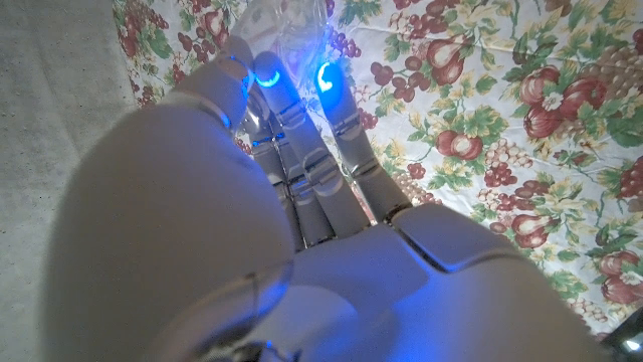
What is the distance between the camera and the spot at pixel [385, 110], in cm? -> The spot at pixel [385, 110] sits about 55.3 centimetres away.
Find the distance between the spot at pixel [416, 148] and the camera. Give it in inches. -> 22.1 inches from the camera.
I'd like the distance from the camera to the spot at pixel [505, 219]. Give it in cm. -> I'd say 55.2 centimetres.
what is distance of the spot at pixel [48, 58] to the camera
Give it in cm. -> Estimated at 63.8 centimetres.
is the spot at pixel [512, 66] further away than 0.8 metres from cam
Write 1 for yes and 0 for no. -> 0
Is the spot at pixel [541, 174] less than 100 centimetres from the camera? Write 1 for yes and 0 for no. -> 1
